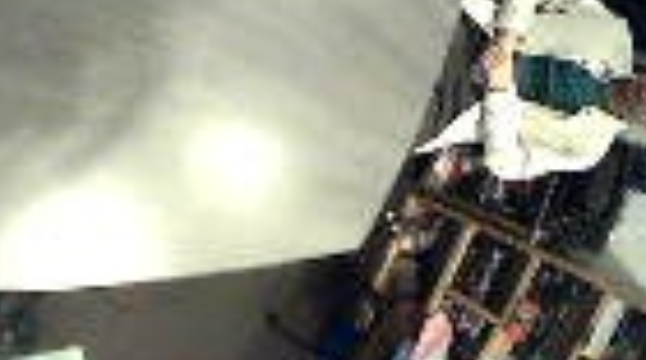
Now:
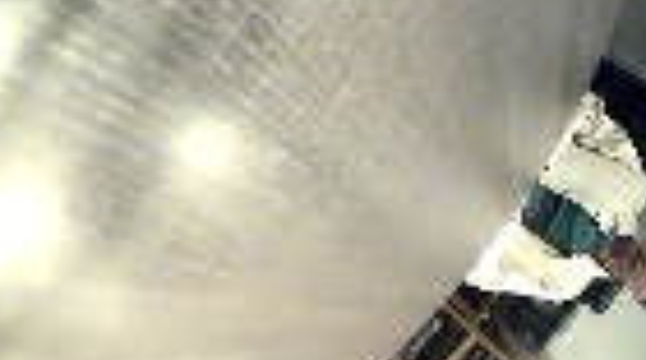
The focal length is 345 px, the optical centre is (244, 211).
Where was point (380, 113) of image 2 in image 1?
out of view
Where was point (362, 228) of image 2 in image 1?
out of view
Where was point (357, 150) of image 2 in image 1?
out of view
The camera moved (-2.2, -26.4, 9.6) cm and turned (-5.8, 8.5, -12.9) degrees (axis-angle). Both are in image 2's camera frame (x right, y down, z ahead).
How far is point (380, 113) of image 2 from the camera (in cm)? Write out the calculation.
Same point in image 1: out of view, so can't triangulate
Estimated depth: about 11.0 cm
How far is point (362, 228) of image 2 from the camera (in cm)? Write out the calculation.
Same point in image 1: out of view, so can't triangulate
Estimated depth: about 14.9 cm
